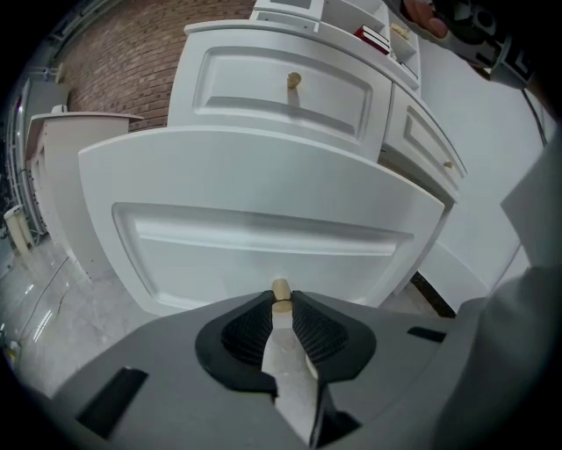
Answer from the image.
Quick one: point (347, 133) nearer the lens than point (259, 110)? no
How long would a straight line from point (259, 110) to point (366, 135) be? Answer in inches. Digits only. 7.4
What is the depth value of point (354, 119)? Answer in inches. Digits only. 6.9
